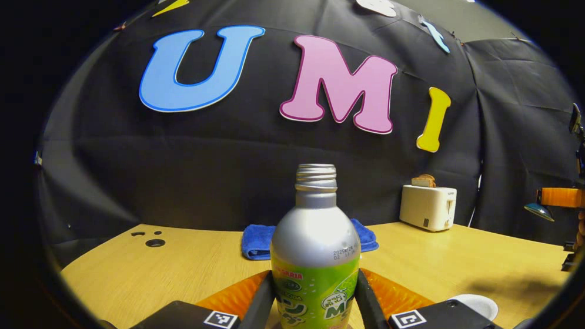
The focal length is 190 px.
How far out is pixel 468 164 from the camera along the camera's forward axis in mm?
612

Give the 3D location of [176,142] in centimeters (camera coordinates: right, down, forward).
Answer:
(-28.4, -6.9, 39.7)

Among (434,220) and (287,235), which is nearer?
(287,235)

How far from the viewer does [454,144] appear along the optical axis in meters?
0.602

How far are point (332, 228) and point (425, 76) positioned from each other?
797 millimetres

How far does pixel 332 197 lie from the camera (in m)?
0.104

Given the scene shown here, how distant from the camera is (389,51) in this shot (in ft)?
1.607

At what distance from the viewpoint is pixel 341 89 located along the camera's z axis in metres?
0.461

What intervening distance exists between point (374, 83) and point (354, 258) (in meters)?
0.556

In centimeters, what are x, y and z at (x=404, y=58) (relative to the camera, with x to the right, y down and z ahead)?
(38.6, -47.3, 50.8)

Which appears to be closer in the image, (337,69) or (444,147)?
(337,69)

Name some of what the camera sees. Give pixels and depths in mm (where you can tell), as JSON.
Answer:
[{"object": "blue cloth", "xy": [253, 241], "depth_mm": 348}, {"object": "table", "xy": [174, 265], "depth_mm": 241}, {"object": "toaster", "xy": [427, 206], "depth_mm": 501}, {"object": "white cup", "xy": [477, 305]}, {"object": "bottle", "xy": [315, 265], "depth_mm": 80}]

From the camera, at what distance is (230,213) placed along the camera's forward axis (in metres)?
0.447

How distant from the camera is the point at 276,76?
424 millimetres

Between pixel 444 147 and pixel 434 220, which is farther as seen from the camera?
pixel 444 147

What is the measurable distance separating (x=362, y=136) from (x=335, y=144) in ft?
0.294

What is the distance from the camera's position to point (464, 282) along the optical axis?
5.78 inches

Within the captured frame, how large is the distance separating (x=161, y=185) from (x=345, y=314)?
0.490 metres
